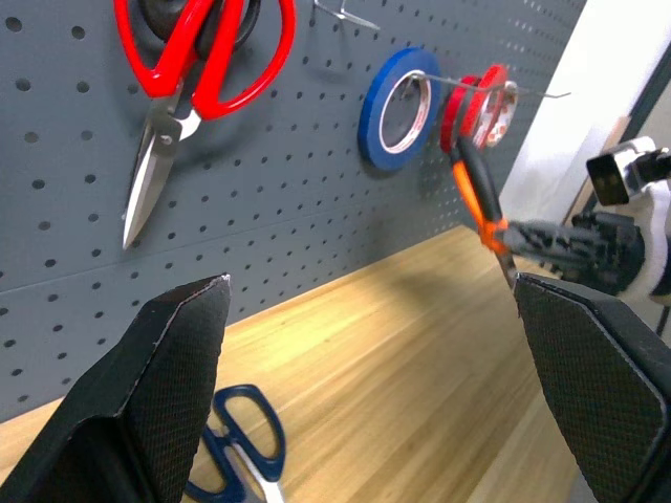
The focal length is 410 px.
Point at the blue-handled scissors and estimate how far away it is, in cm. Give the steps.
Location: (264, 468)
Edge pixels: (206, 443), (285, 443)
Apparent size = 285 − 206 = 79 px
True size ≈ 5.5 cm
Depth = focal length × true size ÷ apparent size = 410 × 5.5 ÷ 79 = 28.5 cm
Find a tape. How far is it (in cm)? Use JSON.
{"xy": [388, 157], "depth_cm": 40.9}
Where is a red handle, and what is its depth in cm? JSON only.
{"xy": [159, 81], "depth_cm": 19.1}
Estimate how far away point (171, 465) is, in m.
0.07
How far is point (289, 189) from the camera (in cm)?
34.8
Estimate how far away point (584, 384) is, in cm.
7.5
